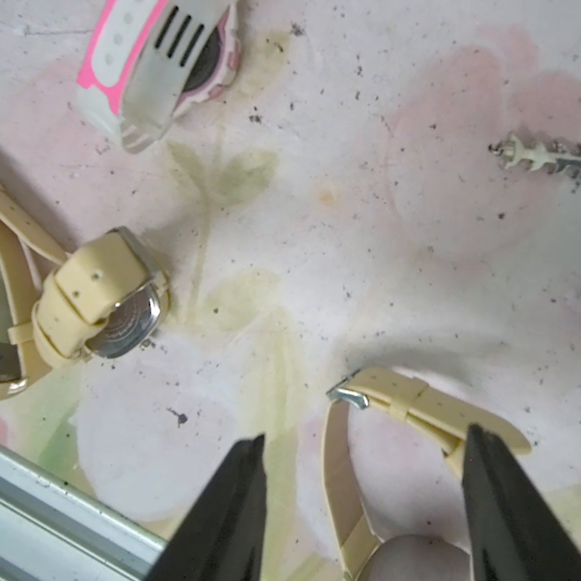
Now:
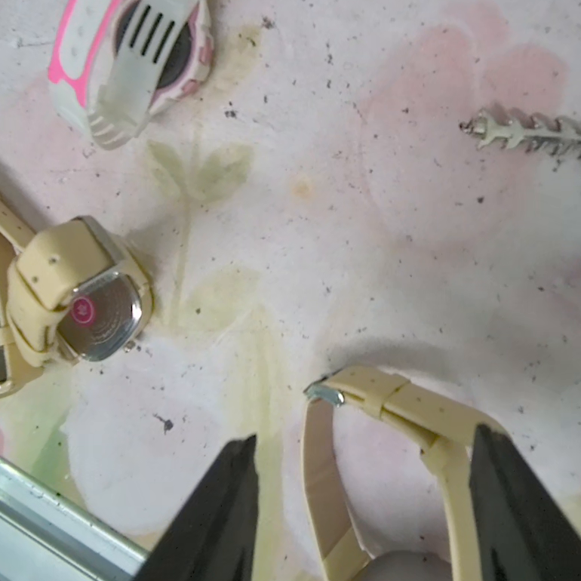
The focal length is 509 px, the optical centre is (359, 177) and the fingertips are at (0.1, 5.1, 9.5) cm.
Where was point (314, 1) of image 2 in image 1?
[345, 12]
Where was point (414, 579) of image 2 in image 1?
[426, 562]
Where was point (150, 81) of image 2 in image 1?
[176, 85]
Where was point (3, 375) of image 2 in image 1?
[17, 374]
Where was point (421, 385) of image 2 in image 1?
[438, 389]
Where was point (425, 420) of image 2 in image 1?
[447, 425]
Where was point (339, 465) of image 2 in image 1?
[352, 458]
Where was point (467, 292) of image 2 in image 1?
[484, 301]
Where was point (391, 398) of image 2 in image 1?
[415, 403]
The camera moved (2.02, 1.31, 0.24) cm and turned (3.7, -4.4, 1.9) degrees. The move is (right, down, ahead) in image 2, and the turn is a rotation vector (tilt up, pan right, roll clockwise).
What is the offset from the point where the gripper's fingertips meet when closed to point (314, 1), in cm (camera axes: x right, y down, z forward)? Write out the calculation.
Same point in image 1: (345, 12)
Lens distortion: small
With the camera's turn undone = (345, 12) rotated by (-3.7, 4.4, -1.9) degrees = (379, 47)
Parallax in x = 379 - 314 = 65 px
Pixels from centre = 379 - 359 = 20 px
Depth = (focal length × move right - pixels from centre × move ahead) / parallax = (509 × 2.02 - 20 × 0.24) / 65 = (1028.18 - 4.8) / 65 = 1023.38 / 65 = 15.7 cm
Right of the camera ≈ -1.4 cm
Down from the camera ≈ -5.1 cm
From the fingertips = (right, down, depth) - fingertips = (-1.4, -5.1, 15.7) - (0.1, 5.1, 9.5) = (-1.5, -10.2, 6.2) cm
Between the fingers? no
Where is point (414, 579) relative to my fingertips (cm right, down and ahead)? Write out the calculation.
Same point in image 1: (426, 562)
Lens distortion: small
With the camera's turn undone = (426, 562) rotated by (-3.7, 4.4, -1.9) degrees = (485, 619)
Parallax in x = 485 - 414 = 71 px
Pixels from centre = 485 - 359 = 126 px
Depth = (focal length × move right - pixels from centre × move ahead) / parallax = (509 × 2.02 - 126 × 0.24) / 71 = (1028.18 - 30.24) / 71 = 997.94 / 71 = 14.1 cm
Right of the camera ≈ 1.5 cm
Down from the camera ≈ 10.4 cm
From the fingertips = (right, down, depth) - fingertips = (1.5, 10.4, 14.1) - (0.1, 5.1, 9.5) = (1.4, 5.3, 4.6) cm
Between the fingers? no
